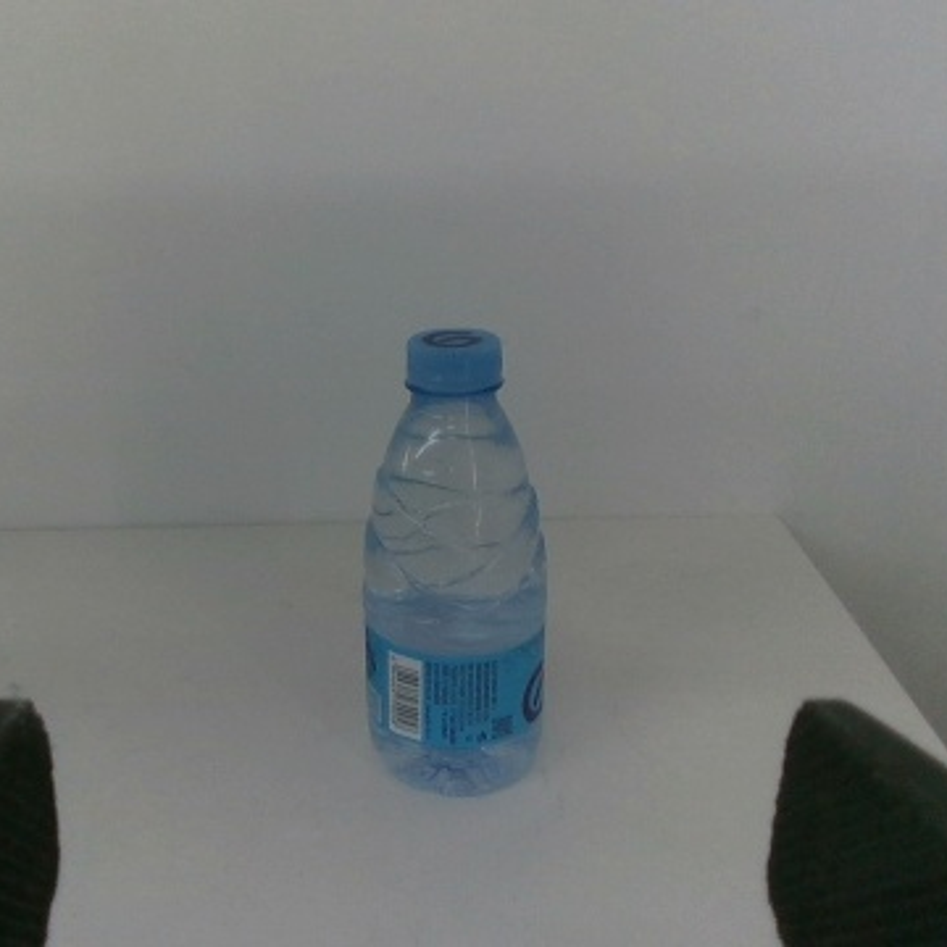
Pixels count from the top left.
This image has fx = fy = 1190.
Estimate how much forward motion is left before the fingertips draw level with the bottle at 453,543. Use inches.

10.3 inches

Determine the left-right offset of the bottle at 453,543 from the fingertips. Use inches.

right: 1.1 inches

